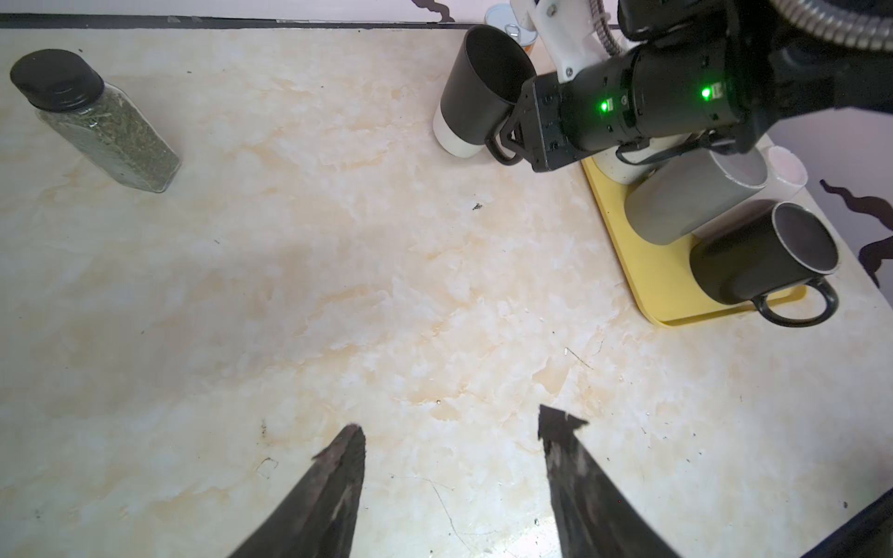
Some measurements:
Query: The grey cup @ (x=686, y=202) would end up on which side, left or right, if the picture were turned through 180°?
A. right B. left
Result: B
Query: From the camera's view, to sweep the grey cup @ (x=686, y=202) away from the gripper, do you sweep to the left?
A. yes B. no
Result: B
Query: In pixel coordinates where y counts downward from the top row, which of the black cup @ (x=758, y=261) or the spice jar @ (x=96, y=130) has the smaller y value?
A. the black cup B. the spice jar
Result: B
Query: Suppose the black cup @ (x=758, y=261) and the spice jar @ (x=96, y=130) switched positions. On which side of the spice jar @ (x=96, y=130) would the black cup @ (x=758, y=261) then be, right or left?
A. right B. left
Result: B
